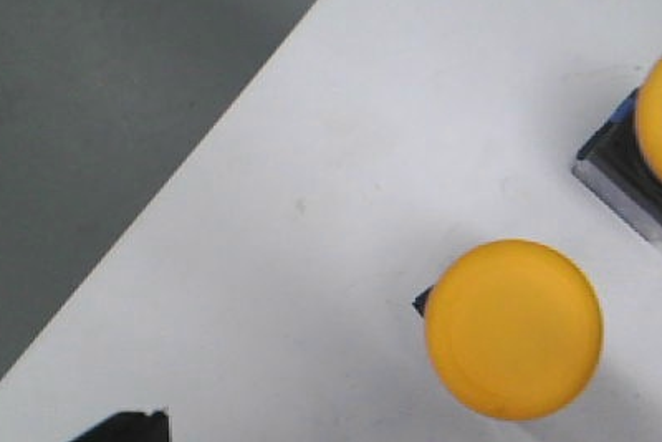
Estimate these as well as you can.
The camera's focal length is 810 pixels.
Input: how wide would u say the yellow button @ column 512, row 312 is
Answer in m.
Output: 0.037 m.
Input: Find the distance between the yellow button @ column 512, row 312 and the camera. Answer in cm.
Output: 17.0 cm.
